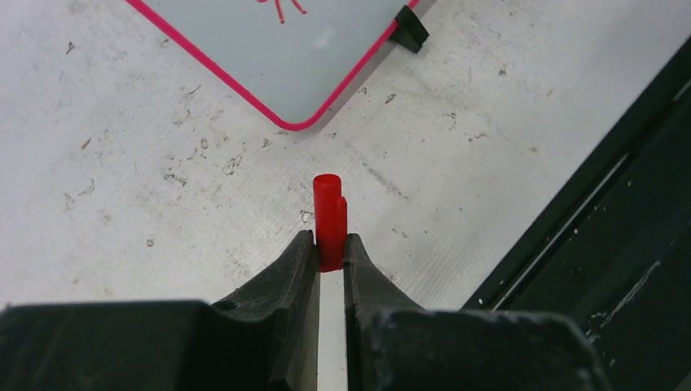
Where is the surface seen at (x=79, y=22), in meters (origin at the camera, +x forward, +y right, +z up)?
(0.324, -0.245, 0.165)

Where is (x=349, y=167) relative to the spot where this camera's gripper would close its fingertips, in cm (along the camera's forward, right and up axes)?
(14.9, 1.0, 4.4)

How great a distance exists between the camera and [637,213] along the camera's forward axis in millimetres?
280

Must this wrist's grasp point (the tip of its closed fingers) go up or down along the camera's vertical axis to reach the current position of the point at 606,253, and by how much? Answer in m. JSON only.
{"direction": "down", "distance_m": 0.027}

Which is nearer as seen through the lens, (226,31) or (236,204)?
(226,31)

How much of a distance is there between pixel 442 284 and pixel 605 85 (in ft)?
0.695

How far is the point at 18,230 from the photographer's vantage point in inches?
12.54

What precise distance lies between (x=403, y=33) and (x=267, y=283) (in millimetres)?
247

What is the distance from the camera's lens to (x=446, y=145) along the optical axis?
29.4 cm

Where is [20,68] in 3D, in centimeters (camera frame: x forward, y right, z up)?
(32.6, -30.2, 12.3)

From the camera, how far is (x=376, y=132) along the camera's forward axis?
29.8 centimetres

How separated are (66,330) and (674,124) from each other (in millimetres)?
392

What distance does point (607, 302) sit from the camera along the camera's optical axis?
278 millimetres

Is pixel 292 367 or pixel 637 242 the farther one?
pixel 637 242

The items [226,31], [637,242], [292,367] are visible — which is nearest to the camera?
[292,367]

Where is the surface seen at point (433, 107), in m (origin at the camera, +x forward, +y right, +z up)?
(0.296, 0.075, 0.078)

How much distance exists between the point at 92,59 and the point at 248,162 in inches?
7.05

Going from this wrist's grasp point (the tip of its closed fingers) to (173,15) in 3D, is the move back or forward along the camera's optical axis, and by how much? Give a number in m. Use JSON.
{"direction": "forward", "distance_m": 0.053}

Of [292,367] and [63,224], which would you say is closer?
[292,367]

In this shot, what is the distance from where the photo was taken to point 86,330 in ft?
0.109

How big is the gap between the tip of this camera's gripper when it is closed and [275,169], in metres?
0.168

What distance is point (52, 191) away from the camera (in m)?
0.318

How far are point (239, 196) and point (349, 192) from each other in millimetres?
95

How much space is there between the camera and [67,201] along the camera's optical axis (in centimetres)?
31.7

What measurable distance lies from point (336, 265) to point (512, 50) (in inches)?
10.16

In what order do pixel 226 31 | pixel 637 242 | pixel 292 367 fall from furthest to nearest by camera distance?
pixel 637 242, pixel 226 31, pixel 292 367

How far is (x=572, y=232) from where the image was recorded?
284mm
